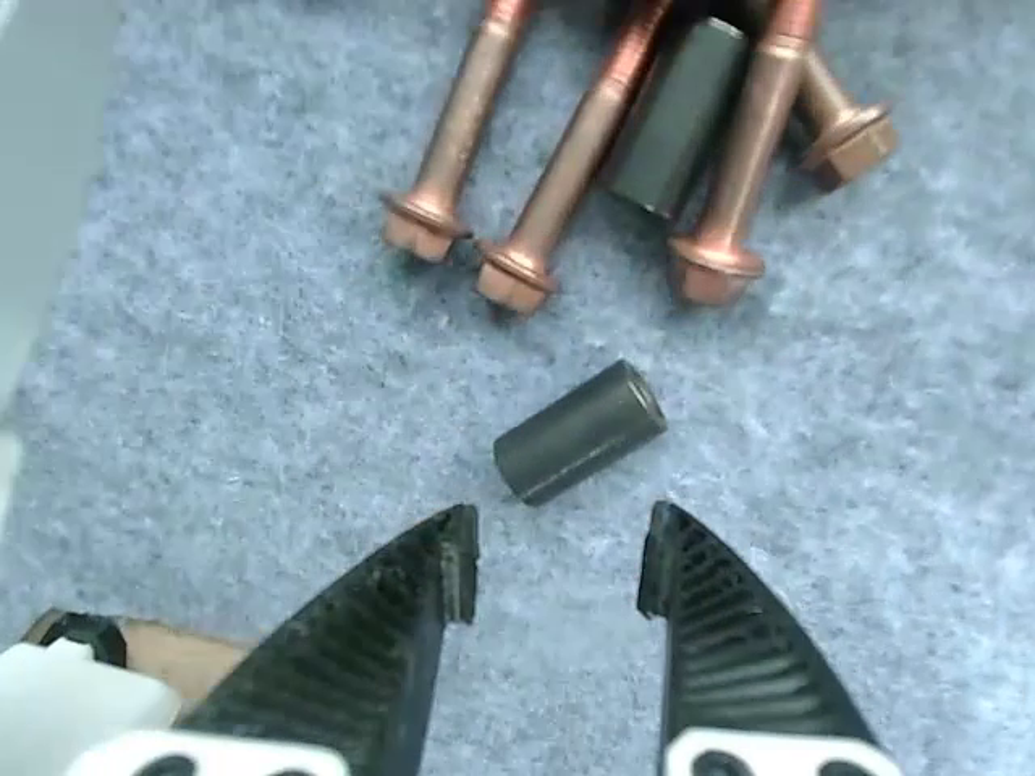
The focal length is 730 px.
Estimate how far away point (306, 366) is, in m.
0.170
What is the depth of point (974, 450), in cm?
15.1
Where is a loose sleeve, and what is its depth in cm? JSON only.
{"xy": [581, 430], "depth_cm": 15.0}
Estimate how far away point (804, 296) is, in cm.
14.9
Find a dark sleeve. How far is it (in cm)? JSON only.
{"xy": [678, 118], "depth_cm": 13.2}
